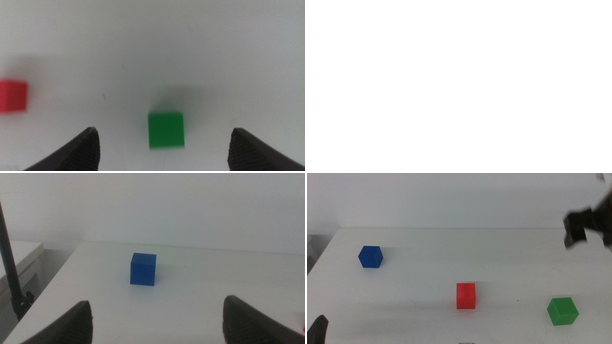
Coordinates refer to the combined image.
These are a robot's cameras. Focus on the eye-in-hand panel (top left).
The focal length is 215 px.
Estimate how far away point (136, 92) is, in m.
0.35
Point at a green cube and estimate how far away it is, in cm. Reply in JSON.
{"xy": [165, 129], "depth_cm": 29.6}
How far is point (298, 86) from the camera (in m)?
0.35
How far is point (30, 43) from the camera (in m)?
0.35
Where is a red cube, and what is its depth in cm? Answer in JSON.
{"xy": [13, 96], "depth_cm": 30.7}
